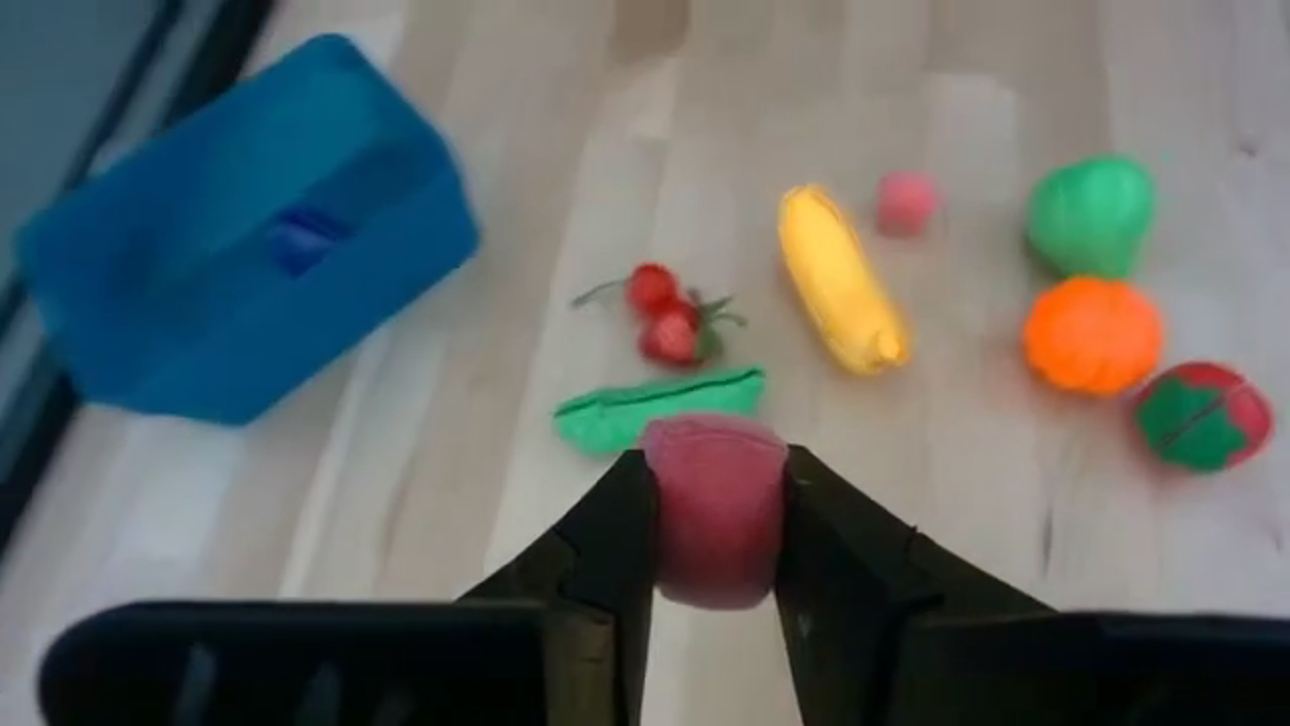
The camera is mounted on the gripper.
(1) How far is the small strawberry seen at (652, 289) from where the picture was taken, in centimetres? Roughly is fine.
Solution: 31
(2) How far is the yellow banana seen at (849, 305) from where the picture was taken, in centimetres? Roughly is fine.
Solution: 28
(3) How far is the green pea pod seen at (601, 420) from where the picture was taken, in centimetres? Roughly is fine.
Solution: 28
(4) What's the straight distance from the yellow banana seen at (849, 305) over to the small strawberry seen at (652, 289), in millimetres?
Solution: 89
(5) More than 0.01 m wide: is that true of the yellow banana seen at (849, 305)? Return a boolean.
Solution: true
